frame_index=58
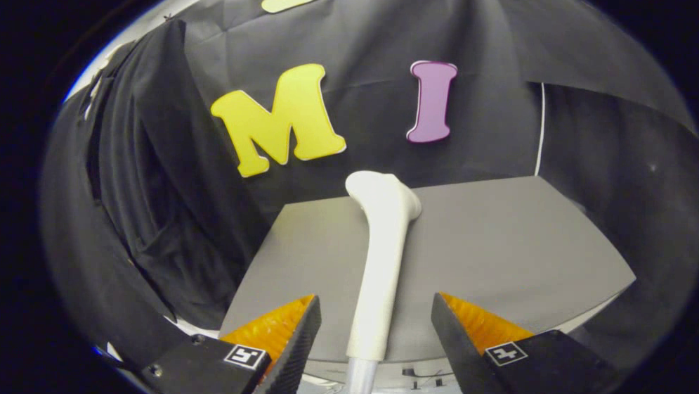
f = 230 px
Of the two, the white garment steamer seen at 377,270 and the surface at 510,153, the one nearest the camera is the white garment steamer seen at 377,270.
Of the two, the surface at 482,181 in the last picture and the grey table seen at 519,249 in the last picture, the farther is the surface at 482,181 in the last picture.
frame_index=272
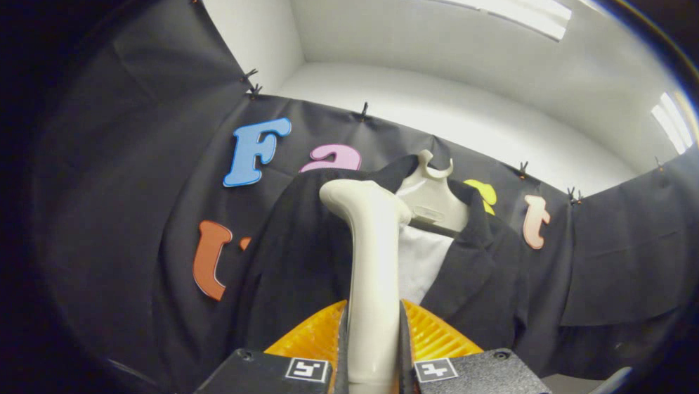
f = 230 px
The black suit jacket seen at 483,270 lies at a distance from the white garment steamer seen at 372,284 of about 0.208 m.
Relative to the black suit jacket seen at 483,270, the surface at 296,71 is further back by 1.447 m.
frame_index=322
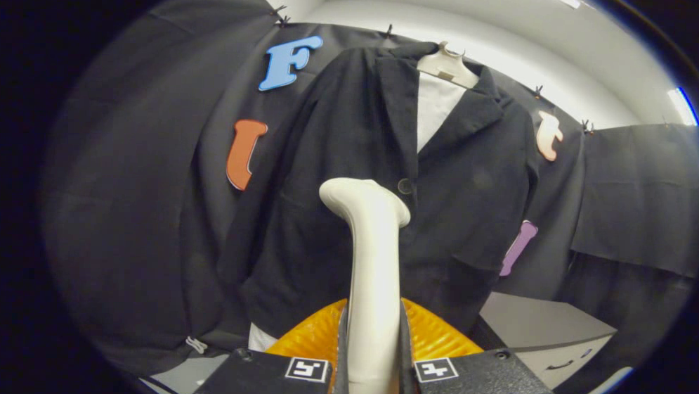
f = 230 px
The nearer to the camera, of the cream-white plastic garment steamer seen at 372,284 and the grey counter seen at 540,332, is the cream-white plastic garment steamer.
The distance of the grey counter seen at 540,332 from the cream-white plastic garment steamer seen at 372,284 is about 0.431 m.
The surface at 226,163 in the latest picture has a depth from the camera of 0.808 m.
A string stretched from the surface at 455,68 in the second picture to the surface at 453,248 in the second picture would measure 1.730 m.
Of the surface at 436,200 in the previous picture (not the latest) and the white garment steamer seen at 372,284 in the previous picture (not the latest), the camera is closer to the white garment steamer seen at 372,284 in the previous picture (not the latest).
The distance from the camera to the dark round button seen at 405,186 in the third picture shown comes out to 0.296 m.
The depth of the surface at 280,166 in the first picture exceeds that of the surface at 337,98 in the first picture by 0.098 m.
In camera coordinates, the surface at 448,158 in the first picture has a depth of 0.670 m.
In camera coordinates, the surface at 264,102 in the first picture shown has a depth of 0.550 m.
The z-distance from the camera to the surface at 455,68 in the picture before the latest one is 1.338 m.
